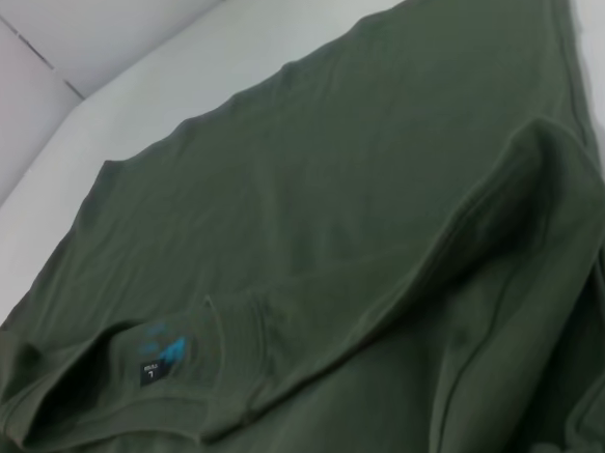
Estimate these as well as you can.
1. Compute the depth of pixel (488,287) in camera coordinates. Answer in mm.
About 262 mm.
2. Compute the depth of pixel (33,185) in camera coordinates. Answer in mm.
About 1000 mm.
3. Compute the depth of pixel (353,60) in camera coordinates. Answer in mm.
About 514 mm.
